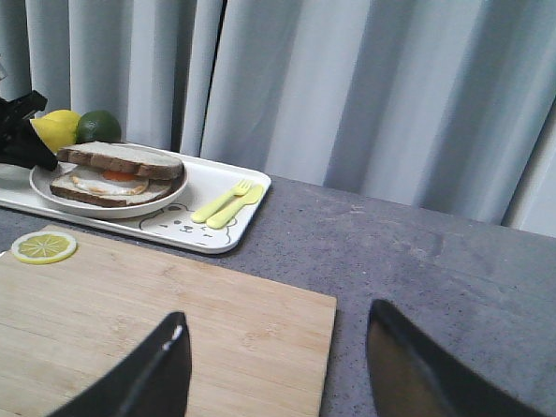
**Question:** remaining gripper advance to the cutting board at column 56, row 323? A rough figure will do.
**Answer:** Approximately 225 mm

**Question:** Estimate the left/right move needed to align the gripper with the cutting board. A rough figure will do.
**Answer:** 182 mm to the left

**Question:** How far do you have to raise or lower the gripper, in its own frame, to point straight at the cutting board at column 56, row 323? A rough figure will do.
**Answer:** 146 mm down

